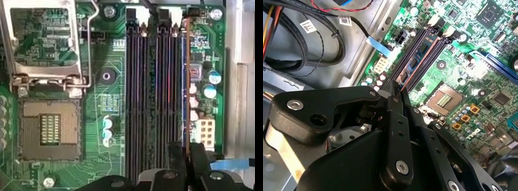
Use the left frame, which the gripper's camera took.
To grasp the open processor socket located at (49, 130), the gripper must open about 4.1 centimeters.
